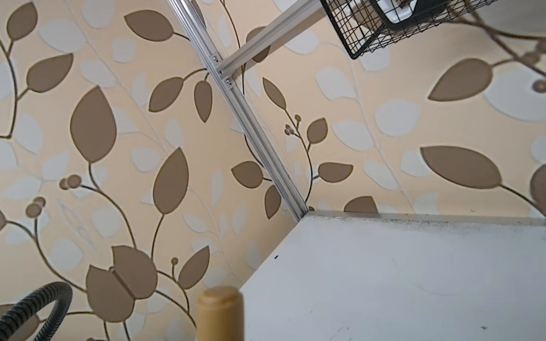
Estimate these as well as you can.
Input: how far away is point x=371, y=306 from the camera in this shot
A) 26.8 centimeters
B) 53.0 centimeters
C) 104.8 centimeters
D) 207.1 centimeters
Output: B
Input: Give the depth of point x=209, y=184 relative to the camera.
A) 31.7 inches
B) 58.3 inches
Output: A
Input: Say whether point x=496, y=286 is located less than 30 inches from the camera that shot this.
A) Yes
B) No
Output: A
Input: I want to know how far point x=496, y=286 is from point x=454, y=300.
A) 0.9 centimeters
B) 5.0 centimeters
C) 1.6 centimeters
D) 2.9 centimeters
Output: B
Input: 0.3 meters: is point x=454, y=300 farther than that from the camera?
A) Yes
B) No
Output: A
